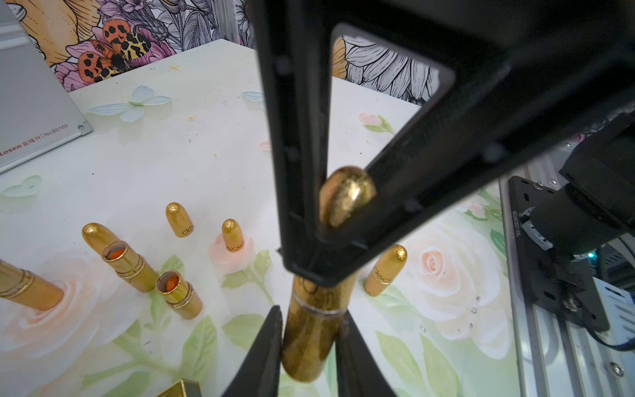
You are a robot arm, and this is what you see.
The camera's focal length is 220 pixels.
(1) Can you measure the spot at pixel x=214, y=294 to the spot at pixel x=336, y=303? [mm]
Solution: 175 mm.
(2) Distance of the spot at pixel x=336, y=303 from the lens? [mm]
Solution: 80 mm.
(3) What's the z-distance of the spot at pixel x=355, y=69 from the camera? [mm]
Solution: 583 mm.
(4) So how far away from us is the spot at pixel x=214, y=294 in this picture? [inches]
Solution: 8.4 in.
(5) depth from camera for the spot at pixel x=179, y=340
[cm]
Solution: 18.7 cm.
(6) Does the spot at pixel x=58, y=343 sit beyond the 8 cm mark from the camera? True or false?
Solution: True.
